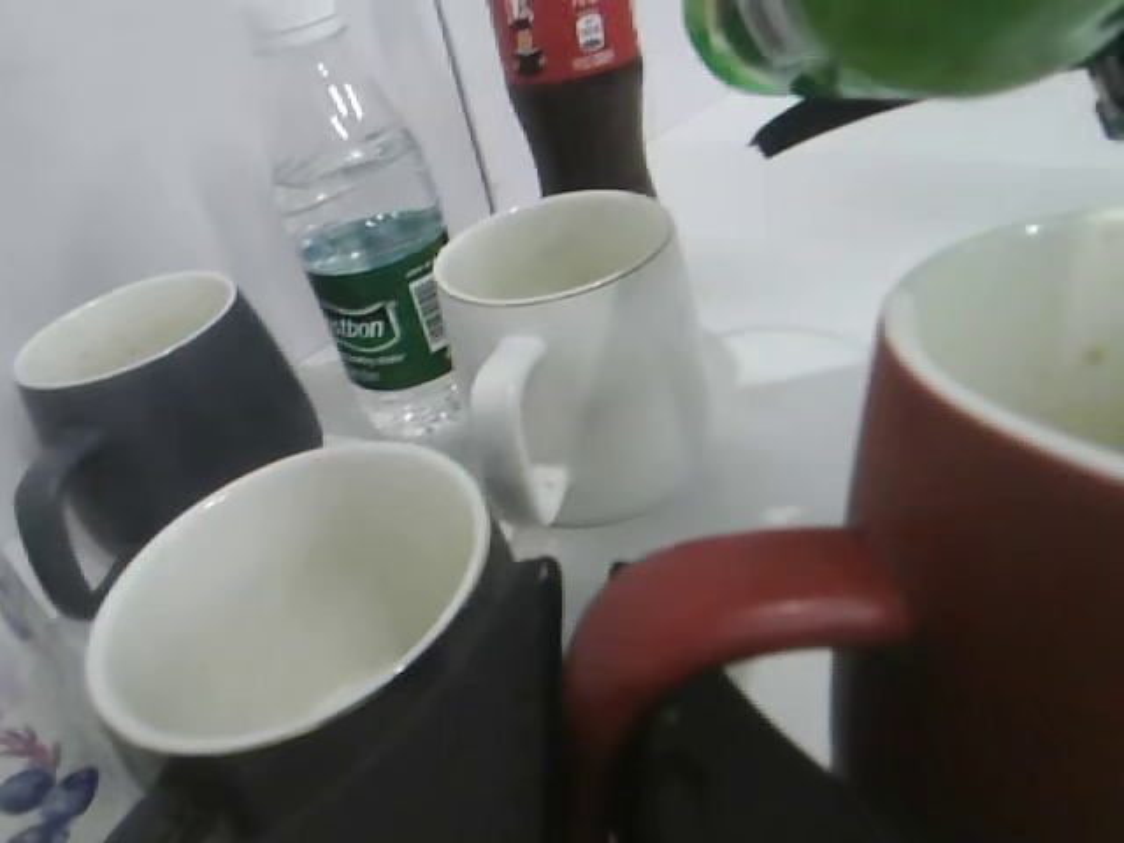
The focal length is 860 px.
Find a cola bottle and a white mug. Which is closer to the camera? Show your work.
Cola bottle: at (571, 90), depth ≈ 35.4 cm
White mug: at (589, 352), depth ≈ 25.5 cm
Comparison: 25.5 < 35.4
Closer to the camera: white mug
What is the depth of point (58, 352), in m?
0.31
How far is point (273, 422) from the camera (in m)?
0.30
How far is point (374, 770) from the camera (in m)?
0.07
